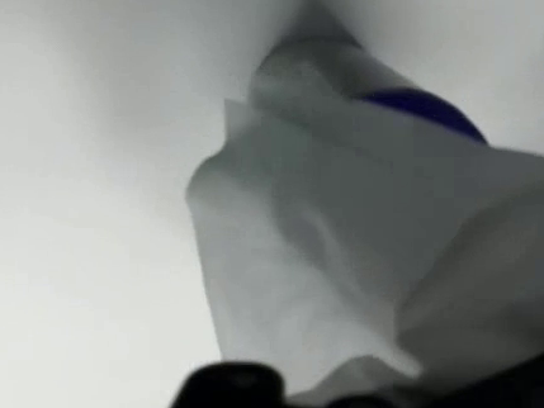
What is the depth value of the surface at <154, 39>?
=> 32.8 cm
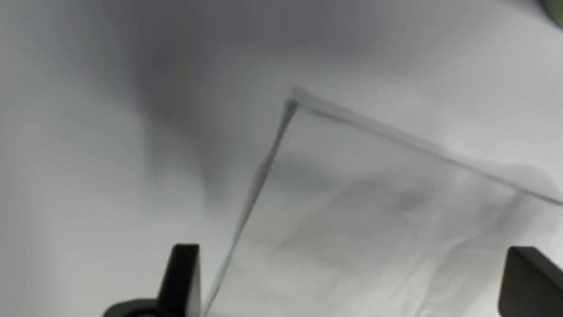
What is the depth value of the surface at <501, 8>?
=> 19.0 cm
